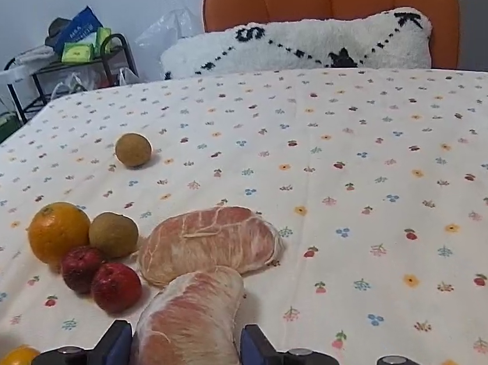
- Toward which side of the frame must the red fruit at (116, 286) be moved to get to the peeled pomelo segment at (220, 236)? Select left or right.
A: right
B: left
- A
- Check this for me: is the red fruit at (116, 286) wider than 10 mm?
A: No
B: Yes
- B
